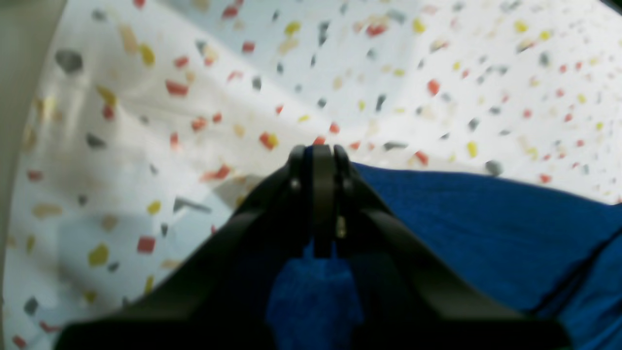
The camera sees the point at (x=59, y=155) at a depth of 15.6 cm.
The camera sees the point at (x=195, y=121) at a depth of 17.7 cm.
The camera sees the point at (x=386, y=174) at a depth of 19.3 cm.
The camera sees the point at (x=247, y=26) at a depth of 18.9 cm.
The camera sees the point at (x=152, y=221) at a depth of 16.8 cm.
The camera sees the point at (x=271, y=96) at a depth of 18.9 cm.
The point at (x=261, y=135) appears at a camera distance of 18.5 cm.
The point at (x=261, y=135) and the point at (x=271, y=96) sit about 3.0 cm from each other.
